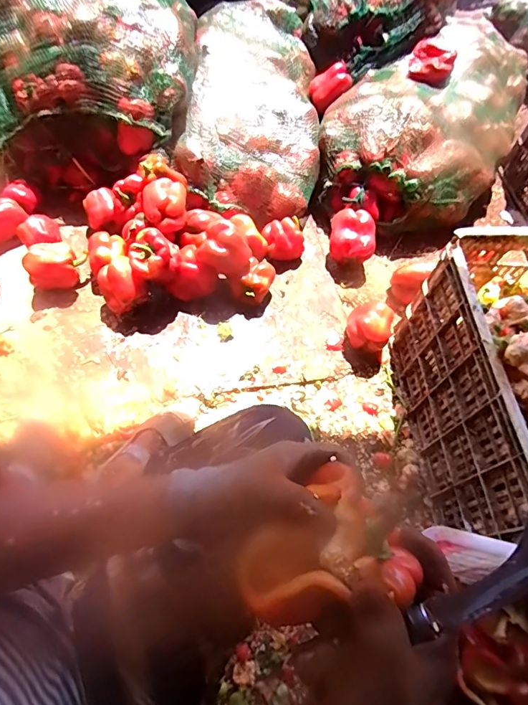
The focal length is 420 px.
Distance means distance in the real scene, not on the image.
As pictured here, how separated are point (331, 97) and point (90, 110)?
64.6 cm

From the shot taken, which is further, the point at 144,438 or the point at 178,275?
the point at 178,275

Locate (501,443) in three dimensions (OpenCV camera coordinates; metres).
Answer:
(0.330, 0.128, 0.596)

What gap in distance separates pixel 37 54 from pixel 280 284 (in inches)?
28.78

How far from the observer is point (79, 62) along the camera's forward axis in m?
0.900

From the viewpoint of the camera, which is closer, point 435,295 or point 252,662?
point 252,662

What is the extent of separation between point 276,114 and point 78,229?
0.579 meters

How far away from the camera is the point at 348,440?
2.738 feet

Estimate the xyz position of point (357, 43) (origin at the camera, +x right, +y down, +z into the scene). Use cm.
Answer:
(25.7, -85.7, 119.7)

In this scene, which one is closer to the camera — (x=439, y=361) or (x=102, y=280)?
(x=439, y=361)

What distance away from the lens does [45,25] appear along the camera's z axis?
0.886 meters

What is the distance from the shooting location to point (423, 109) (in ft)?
3.424

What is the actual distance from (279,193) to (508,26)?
1.294m

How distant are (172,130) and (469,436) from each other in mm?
901

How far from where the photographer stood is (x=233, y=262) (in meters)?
0.893

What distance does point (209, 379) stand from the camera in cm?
85.0

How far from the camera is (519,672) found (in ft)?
1.690

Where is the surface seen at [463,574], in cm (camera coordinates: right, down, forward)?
(28.0, 31.5, 59.7)

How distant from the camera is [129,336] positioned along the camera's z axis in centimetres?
88.8

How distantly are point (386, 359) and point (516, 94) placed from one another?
92.7 cm

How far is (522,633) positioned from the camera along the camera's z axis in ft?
1.813

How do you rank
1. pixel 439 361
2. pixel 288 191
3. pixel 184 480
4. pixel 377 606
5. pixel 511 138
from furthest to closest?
1. pixel 511 138
2. pixel 288 191
3. pixel 439 361
4. pixel 184 480
5. pixel 377 606

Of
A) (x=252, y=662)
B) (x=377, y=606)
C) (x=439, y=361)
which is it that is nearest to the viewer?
(x=377, y=606)
